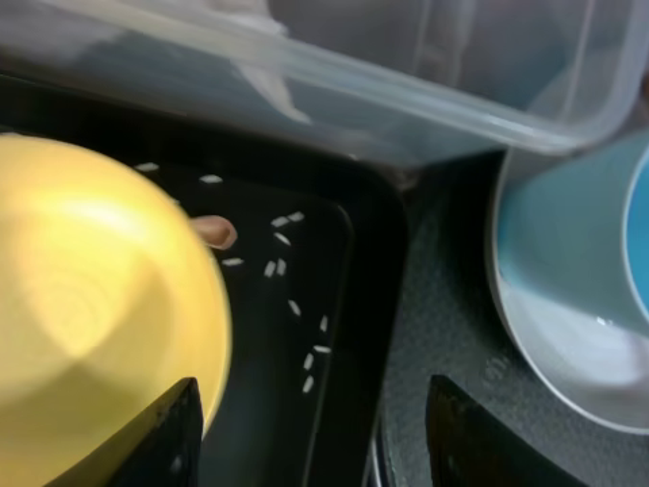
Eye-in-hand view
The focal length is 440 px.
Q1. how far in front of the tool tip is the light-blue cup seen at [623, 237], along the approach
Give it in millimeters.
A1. Roughly 44 millimeters

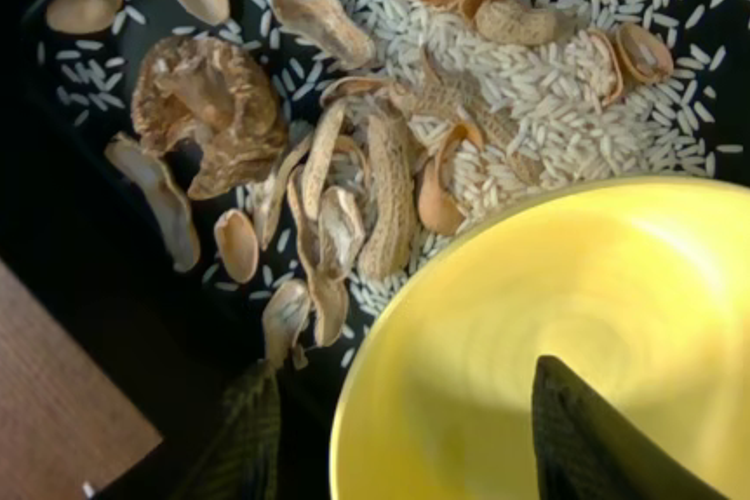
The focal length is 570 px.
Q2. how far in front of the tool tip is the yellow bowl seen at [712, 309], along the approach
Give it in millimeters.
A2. Roughly 46 millimeters

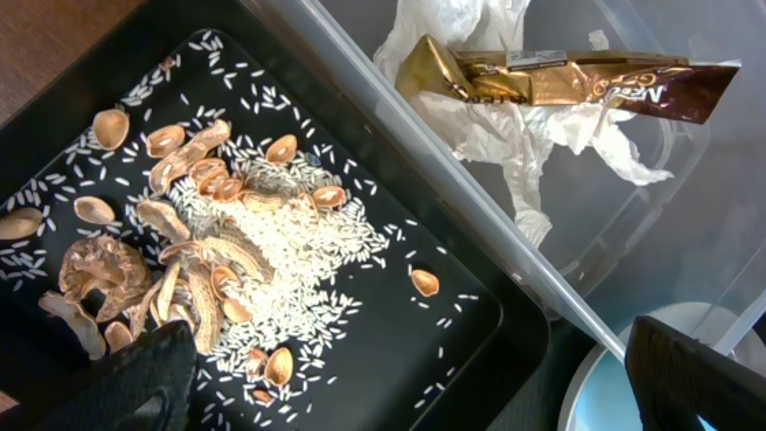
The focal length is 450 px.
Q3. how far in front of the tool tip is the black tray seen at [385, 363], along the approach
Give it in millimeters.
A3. Roughly 125 millimeters

